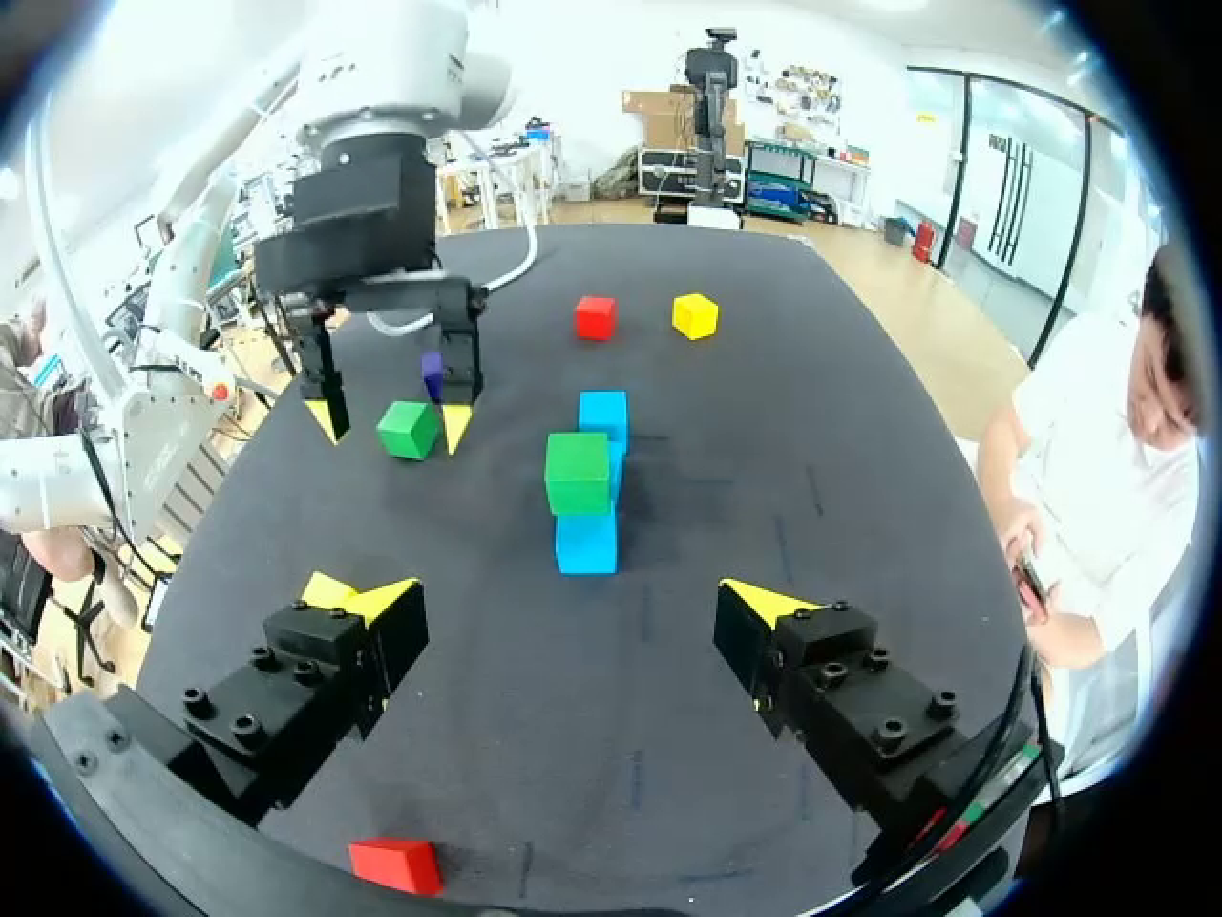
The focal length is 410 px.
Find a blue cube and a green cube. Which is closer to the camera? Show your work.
Blue cube: pixel (604, 409), depth ≈ 25.5 cm
Green cube: pixel (579, 457), depth ≈ 19.0 cm
Depths: 19.0 < 25.5
Closer to the camera: green cube
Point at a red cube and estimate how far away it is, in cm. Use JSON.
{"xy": [596, 310], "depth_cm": 34.4}
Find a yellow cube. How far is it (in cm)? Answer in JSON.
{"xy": [694, 316], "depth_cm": 34.1}
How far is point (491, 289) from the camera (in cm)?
45.4
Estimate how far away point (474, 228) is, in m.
3.05
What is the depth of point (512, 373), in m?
0.34
